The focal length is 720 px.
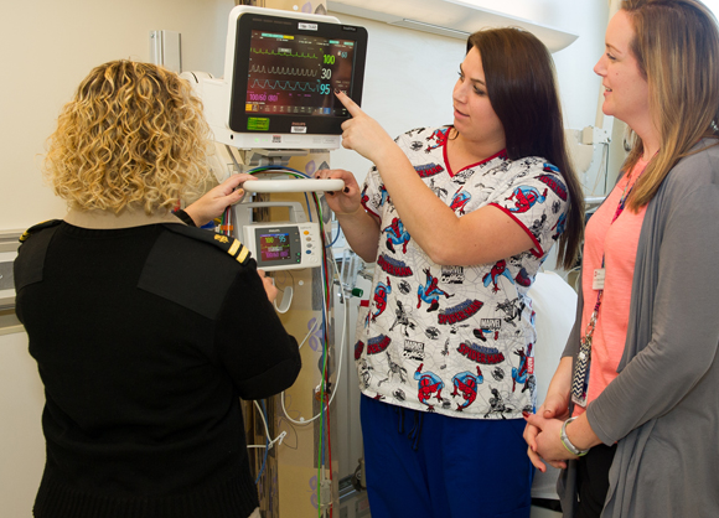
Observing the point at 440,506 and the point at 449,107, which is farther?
the point at 449,107

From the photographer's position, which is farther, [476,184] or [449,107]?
[449,107]

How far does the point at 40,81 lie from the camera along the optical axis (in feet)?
5.35

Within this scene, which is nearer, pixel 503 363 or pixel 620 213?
pixel 620 213

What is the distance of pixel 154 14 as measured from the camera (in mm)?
1811

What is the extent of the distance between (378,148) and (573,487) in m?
0.75

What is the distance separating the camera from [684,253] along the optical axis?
40.6 inches

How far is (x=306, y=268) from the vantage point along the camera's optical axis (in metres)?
1.63

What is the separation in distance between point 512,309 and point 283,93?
66cm

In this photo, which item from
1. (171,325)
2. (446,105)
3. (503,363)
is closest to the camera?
(171,325)

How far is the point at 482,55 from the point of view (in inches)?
59.9

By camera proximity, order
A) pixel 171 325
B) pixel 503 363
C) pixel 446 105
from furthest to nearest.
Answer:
pixel 446 105, pixel 503 363, pixel 171 325

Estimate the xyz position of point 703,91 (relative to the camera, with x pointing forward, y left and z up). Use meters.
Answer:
(1.10, -0.54, 0.26)

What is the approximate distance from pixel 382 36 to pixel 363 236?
108cm

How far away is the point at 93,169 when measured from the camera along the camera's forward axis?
1038 mm

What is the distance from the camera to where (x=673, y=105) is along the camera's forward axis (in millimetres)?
1110

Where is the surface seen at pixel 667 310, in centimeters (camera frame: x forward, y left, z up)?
(105, -46, -8)

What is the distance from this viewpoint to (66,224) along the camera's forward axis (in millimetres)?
1097

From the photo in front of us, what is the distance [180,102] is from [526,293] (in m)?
0.86

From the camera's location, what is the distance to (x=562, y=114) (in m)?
1.56

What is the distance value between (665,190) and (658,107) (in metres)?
0.14

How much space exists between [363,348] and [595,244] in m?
0.60

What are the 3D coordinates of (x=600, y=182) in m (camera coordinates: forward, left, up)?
(3.75, -1.28, 0.40)
